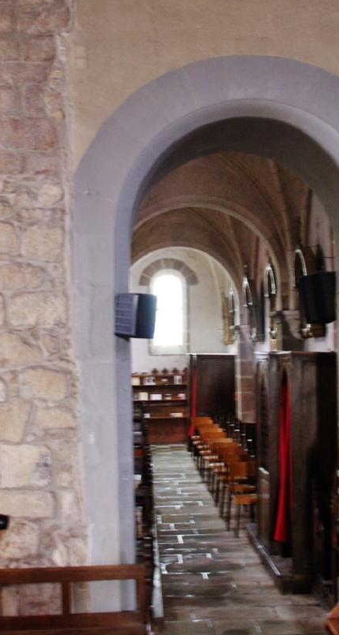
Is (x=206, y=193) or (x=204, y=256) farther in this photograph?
(x=204, y=256)

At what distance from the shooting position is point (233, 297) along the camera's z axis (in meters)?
15.9

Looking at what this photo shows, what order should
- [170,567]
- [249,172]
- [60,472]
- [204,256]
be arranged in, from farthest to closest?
[204,256] > [249,172] > [170,567] > [60,472]

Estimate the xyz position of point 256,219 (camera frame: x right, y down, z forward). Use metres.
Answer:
(1.03, -1.16, 9.82)

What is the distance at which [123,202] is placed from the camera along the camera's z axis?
178 inches

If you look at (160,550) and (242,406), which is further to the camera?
(242,406)

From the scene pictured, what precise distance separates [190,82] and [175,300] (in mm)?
14527

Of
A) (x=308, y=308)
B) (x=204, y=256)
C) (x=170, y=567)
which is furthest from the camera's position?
(x=204, y=256)

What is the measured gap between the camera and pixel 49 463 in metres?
4.44

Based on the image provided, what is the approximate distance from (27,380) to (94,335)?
42 cm

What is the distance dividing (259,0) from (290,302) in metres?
5.06

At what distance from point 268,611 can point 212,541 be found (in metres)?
2.28

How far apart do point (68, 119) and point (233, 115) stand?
932 mm

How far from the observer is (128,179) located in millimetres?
4520

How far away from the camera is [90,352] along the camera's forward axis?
4.44 metres

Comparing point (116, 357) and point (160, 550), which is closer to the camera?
point (116, 357)

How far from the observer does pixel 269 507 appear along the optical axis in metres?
7.02

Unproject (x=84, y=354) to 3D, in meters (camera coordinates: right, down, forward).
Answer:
(-0.45, 0.20, 4.43)

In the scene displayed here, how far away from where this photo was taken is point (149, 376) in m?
17.9

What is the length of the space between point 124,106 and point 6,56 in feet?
2.21

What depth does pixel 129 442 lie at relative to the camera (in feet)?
15.0

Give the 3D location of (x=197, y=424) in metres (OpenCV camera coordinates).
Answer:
(0.46, 1.76, 13.74)

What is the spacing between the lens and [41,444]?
444 cm
